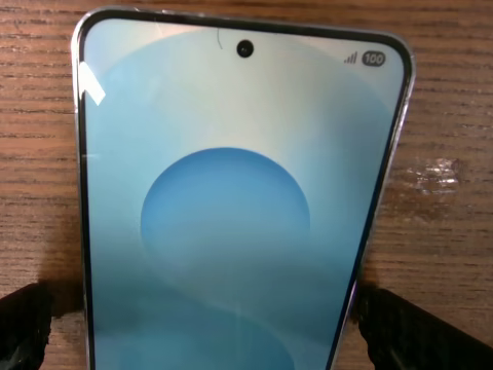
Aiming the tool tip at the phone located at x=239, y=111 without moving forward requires 7 millimetres to the right and 54 millimetres up.
